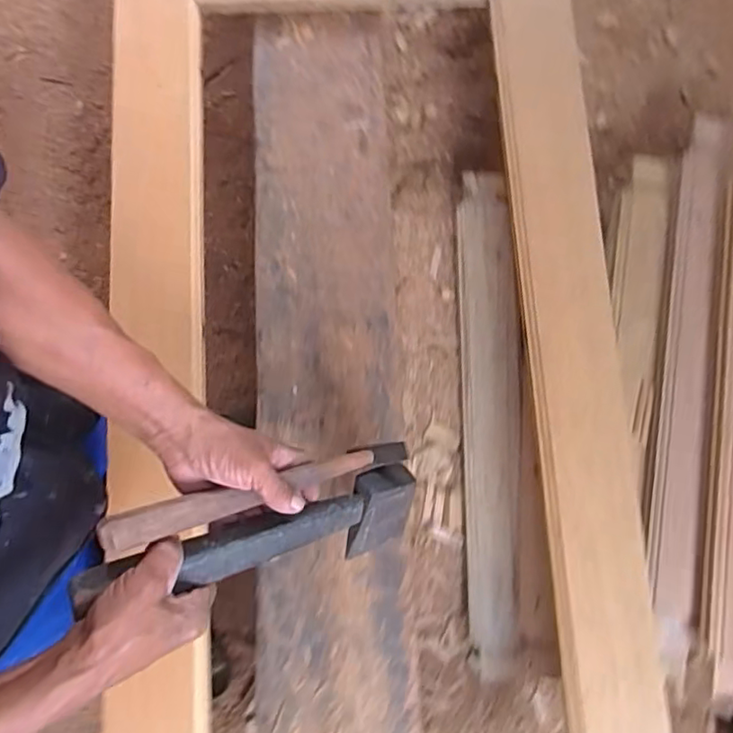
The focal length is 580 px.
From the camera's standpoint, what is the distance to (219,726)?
1143mm

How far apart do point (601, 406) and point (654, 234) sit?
291 mm

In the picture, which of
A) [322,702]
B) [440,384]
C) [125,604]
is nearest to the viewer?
[125,604]

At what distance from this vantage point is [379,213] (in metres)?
0.750

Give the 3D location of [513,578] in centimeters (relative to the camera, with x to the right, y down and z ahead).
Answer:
(20.0, 28.9, 79.0)

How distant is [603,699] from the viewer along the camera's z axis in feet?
2.016

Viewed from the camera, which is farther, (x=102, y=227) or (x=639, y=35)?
(x=102, y=227)

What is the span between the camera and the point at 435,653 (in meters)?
0.834

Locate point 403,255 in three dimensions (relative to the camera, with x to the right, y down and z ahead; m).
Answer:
(0.056, -0.167, 0.884)

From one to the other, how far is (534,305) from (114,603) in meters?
0.568

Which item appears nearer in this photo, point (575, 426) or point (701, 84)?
point (575, 426)

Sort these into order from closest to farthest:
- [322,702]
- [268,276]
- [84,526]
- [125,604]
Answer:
[125,604]
[84,526]
[322,702]
[268,276]

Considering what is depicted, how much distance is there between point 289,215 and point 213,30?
38.92 inches

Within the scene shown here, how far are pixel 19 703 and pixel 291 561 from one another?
12.76 inches

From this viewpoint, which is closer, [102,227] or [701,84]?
[701,84]

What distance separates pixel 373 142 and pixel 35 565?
61.5cm

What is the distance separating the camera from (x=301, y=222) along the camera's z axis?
75.4 cm

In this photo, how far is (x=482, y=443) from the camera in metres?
0.833

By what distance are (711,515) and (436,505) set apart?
0.377m

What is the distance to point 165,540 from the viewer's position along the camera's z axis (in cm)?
47.3

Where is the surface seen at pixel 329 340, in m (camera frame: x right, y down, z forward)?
(-0.046, -0.033, 0.734)

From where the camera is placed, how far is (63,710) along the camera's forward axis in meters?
0.401

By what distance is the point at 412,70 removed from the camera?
0.950m
